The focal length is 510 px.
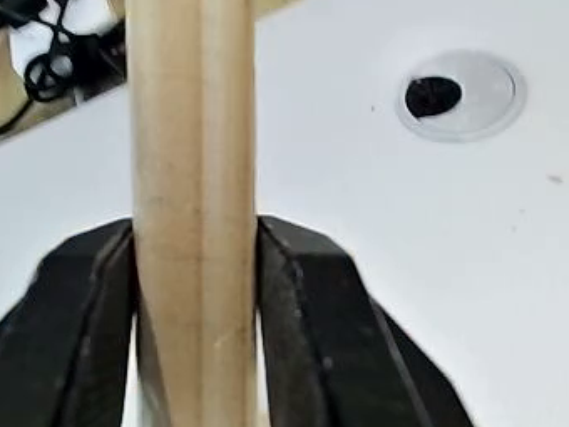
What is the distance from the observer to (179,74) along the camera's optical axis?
0.276 ft

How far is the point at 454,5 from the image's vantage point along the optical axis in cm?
31.2

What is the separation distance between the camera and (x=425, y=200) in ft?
0.828

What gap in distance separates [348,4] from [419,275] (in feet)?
0.641

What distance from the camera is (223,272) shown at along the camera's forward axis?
0.089m

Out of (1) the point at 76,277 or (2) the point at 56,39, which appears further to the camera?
(2) the point at 56,39

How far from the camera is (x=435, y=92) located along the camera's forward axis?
11.10 inches

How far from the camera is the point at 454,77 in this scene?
0.932 feet

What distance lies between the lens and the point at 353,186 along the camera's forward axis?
0.871ft

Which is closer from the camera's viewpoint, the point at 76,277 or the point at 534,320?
the point at 76,277

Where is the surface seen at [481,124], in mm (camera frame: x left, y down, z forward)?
(-93, -43, 265)

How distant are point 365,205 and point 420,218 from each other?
26 millimetres

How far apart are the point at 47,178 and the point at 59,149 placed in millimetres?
25

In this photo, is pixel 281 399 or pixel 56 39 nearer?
pixel 281 399

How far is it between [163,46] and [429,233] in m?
0.184

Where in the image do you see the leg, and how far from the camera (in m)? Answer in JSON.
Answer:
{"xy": [189, 71], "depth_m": 0.084}

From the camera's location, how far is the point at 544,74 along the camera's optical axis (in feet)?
0.893

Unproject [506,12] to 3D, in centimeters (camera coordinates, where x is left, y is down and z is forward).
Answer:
(-11.8, -11.0, 30.0)
